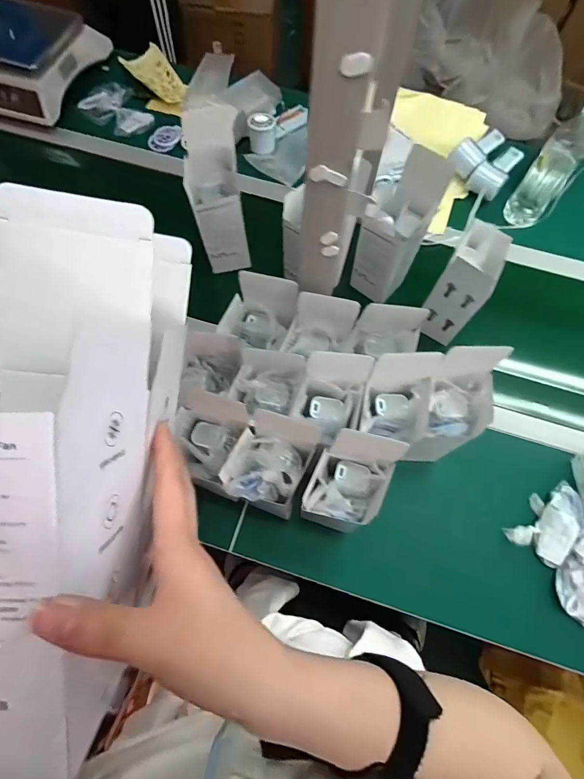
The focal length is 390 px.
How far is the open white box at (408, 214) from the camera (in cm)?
61.8
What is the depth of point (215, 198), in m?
0.593
